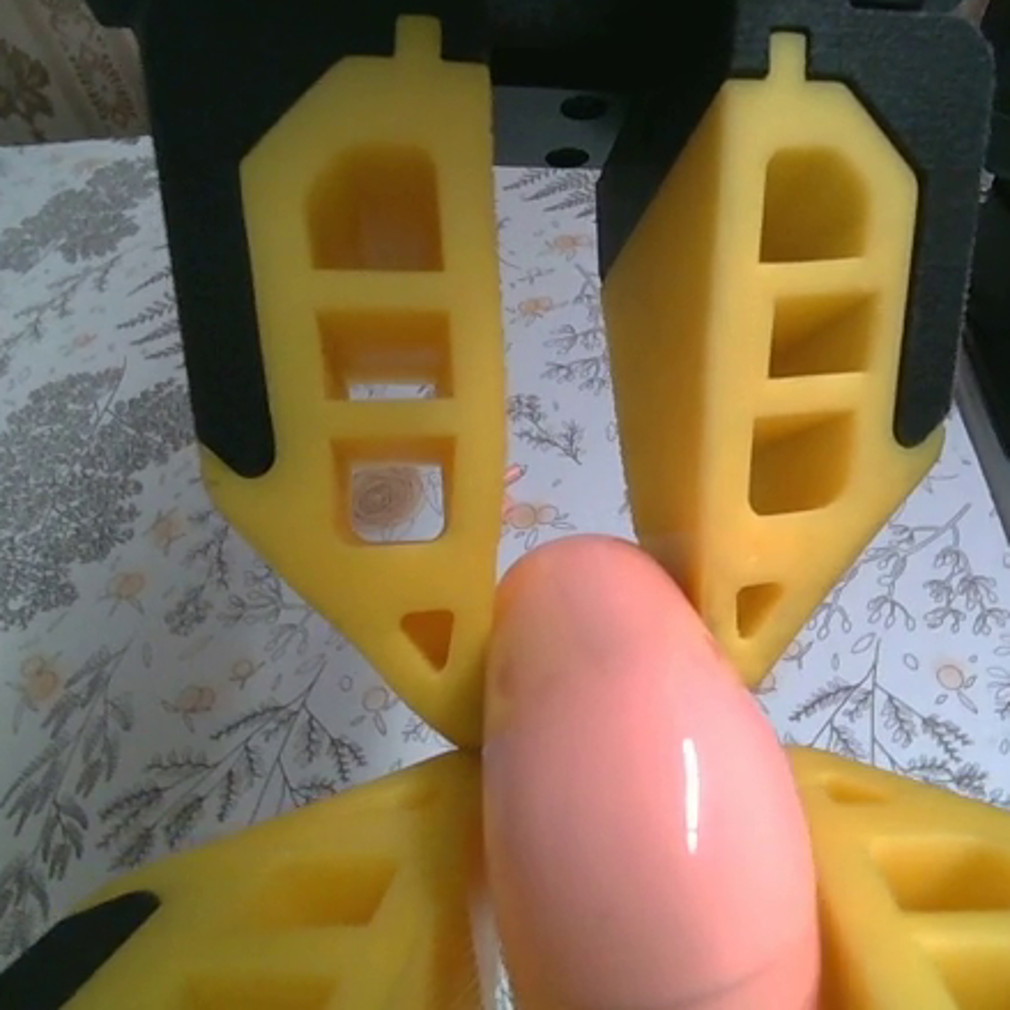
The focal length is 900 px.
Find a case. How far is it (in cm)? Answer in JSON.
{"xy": [645, 827], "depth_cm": 5.6}
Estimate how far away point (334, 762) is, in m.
0.305
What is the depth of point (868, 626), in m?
0.326
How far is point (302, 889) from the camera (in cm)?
7.2
